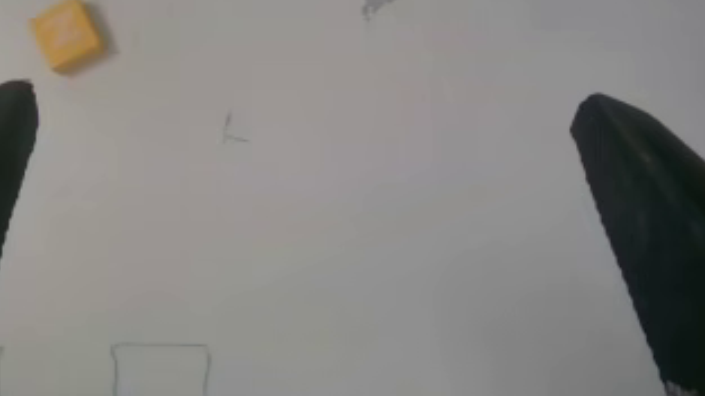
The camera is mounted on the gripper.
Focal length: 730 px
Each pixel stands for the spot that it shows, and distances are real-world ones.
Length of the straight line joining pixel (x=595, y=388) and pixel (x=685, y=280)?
12.0 inches
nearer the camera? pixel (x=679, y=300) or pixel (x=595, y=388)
Pixel (x=679, y=300)
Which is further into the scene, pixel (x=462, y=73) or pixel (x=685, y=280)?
Pixel (x=462, y=73)
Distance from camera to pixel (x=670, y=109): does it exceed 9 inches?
Yes
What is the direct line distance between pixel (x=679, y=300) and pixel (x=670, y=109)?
12.5 inches
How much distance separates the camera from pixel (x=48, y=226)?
14.4 inches
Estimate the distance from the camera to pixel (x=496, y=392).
15.1 inches
